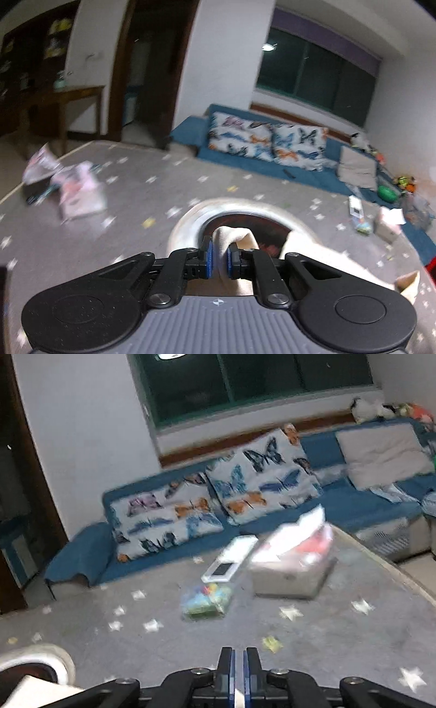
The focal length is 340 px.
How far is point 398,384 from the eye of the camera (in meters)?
2.439

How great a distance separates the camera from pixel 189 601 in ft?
1.540

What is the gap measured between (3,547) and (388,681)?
11.304 feet

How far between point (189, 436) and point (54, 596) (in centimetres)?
160.9

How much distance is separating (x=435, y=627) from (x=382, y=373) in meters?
3.058

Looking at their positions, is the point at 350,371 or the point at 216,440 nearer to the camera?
the point at 216,440

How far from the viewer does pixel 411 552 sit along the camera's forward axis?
5.137 ft

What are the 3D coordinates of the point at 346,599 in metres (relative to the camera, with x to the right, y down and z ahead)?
(0.158, 0.083, 0.393)

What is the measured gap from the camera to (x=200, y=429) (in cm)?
258.7

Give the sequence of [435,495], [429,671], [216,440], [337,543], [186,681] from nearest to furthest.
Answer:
1. [186,681]
2. [429,671]
3. [337,543]
4. [435,495]
5. [216,440]

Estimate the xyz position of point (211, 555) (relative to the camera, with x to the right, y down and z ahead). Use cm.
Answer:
(-1.2, 4.7, 66.0)

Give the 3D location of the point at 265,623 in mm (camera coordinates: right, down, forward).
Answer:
(57, 111, 398)

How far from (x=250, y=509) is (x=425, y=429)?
1457mm

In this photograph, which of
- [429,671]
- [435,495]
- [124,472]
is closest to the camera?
[429,671]

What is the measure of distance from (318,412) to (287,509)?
1.209 meters

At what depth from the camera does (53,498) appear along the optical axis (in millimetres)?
2179

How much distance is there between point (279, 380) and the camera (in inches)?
109.37

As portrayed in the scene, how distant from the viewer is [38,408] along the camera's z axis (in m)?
1.997

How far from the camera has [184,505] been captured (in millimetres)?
1991

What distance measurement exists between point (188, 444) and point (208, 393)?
60.5cm

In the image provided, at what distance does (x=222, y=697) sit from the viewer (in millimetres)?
86

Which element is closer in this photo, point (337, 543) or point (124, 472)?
point (337, 543)
